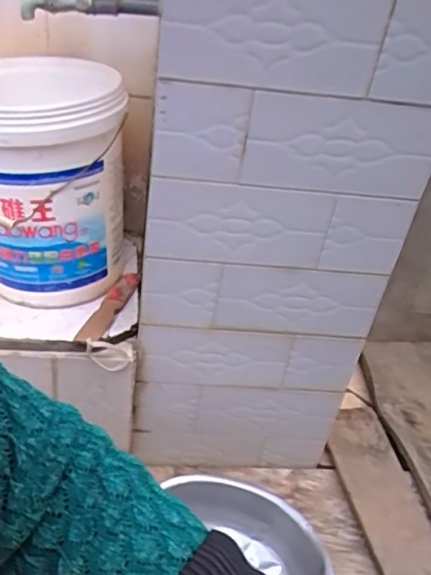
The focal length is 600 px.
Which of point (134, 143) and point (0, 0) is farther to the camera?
point (134, 143)

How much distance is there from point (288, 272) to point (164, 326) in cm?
23.1

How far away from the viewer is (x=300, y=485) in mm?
1254

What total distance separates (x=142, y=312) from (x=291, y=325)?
258mm

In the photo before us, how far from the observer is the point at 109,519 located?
288 millimetres

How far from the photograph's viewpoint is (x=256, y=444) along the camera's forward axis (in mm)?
1224

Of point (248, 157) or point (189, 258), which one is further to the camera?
point (189, 258)

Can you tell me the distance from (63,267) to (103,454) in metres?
0.768

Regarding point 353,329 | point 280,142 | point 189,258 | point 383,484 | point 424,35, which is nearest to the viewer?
point 424,35

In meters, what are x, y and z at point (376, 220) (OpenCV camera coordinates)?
(0.248, -0.102, 0.944)

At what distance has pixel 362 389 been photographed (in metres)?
1.531

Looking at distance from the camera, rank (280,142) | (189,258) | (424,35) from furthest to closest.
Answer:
(189,258), (280,142), (424,35)

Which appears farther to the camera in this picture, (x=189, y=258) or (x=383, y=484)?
(x=383, y=484)

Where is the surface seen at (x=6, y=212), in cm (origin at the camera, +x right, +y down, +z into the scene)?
(-33.8, -12.1, 96.3)

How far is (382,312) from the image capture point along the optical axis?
1.548 metres

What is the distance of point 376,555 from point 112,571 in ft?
3.205

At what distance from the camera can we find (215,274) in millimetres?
971

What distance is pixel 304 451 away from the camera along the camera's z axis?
49.38 inches

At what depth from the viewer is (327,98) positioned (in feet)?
2.683

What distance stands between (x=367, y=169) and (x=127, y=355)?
0.491m

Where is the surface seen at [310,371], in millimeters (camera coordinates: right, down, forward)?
(176, 156, 1121)

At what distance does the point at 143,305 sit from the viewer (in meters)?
1.005

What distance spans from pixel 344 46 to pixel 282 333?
48.1 cm
